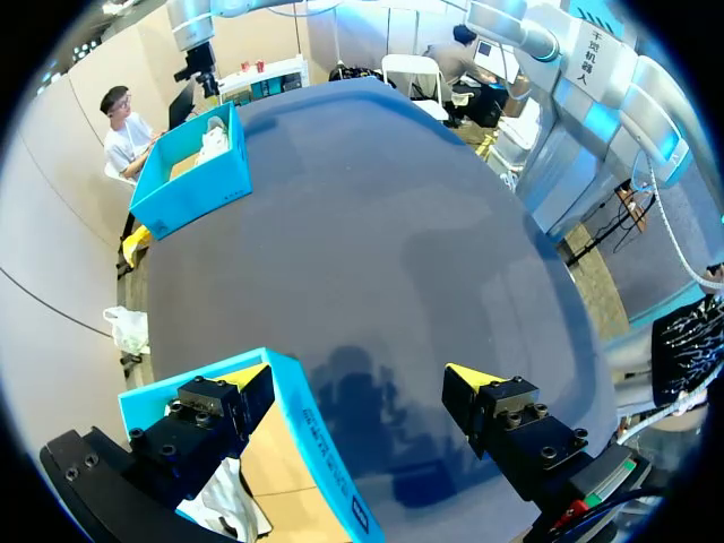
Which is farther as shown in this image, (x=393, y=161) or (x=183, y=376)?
(x=393, y=161)

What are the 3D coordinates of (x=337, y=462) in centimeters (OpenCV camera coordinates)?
(-3.2, 26.8, 27.0)

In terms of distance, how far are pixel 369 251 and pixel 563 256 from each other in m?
1.636

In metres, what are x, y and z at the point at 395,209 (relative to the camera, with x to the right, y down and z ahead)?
(0.076, -0.143, 0.492)

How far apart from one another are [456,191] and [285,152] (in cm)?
47.1

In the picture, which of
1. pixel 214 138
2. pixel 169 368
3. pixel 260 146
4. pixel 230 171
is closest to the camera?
pixel 169 368

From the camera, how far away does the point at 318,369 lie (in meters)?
0.358

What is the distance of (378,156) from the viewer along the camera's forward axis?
1.870 feet

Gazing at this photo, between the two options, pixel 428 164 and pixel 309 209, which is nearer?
pixel 309 209

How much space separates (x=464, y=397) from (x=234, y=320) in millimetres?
407

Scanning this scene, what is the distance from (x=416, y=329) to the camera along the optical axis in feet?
1.266

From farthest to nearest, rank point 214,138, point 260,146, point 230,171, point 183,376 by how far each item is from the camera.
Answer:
point 260,146, point 214,138, point 230,171, point 183,376

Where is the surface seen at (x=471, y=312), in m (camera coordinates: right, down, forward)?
(0.201, 0.065, 0.397)

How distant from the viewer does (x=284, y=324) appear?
15.29 inches

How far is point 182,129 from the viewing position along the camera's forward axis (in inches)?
20.21

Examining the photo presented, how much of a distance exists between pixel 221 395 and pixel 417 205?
50.8 centimetres

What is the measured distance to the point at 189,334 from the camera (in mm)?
373

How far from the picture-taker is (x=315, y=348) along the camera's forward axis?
37.2 cm

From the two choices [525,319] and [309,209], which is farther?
[309,209]

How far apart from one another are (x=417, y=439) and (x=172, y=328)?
0.508 metres

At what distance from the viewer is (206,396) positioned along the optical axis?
6.3 centimetres

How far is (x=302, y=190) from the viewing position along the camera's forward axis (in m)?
0.516

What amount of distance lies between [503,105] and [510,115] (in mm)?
219
